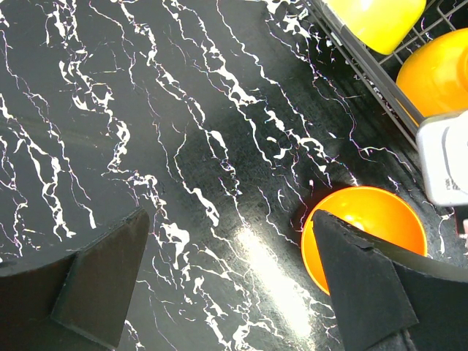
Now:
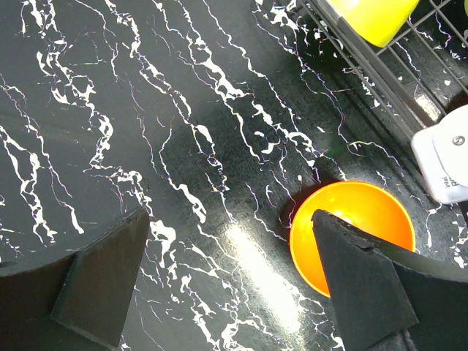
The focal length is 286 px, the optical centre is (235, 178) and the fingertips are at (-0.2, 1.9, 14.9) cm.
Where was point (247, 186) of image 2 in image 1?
[259, 190]
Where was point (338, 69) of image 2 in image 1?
[349, 75]
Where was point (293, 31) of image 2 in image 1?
[305, 39]
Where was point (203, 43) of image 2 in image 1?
[217, 51]
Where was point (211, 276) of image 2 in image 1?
[223, 278]
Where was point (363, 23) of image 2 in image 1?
[368, 31]
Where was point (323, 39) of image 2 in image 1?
[335, 46]
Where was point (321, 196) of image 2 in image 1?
[332, 201]
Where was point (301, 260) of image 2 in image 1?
[312, 264]
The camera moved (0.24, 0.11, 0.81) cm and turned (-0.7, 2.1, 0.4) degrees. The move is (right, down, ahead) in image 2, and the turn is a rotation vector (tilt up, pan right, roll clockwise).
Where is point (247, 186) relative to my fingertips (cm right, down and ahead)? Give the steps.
In image 1: (259, 190)
Lens distortion: small
With the camera's turn undone = (259, 190) rotated by (0.7, -2.1, -0.4) degrees = (249, 186)
Parallax in x = 249 - 247 = 2 px, too small to triangulate
Depth by eye ~ 33.1 cm
Right of the camera = (x - centre x) * depth / focal length = (247 - 235) * 33.1 / 286 = 1.4 cm
Down from the camera = (y - centre y) * depth / focal length = (186 - 178) * 33.1 / 286 = 0.9 cm
Offset = (right, down, depth) - fingertips = (1.4, 0.9, 33.1) - (-0.2, 1.9, 14.9) = (1.6, -1.0, 18.2) cm
Between the fingers? no
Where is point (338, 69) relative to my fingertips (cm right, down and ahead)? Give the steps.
In image 1: (349, 75)
Lens distortion: small
With the camera's turn undone = (349, 75) rotated by (0.7, -2.1, -0.4) degrees = (337, 72)
Parallax in y = 72 - 69 = 3 px, too small to triangulate
Depth by eye ~ 32.0 cm
Right of the camera ~ 11.7 cm
Down from the camera ~ -12.3 cm
Offset = (right, down, depth) - fingertips = (11.7, -12.3, 32.0) - (-0.2, 1.9, 14.9) = (11.9, -14.2, 17.1) cm
Between the fingers? no
